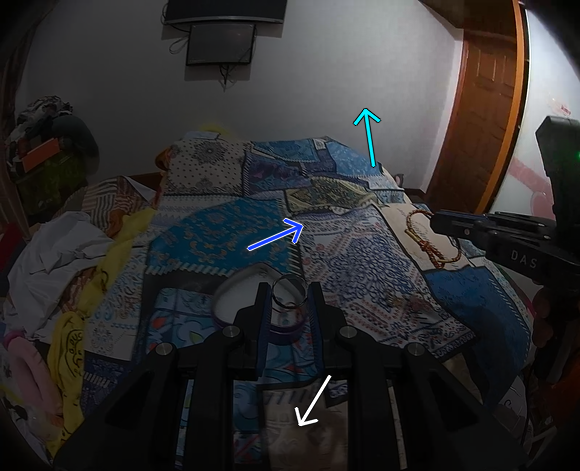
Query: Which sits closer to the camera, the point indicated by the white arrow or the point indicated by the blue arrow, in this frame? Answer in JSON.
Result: {"result": "point indicated by the white arrow"}
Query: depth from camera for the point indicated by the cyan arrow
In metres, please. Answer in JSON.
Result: {"result_m": 1.469}
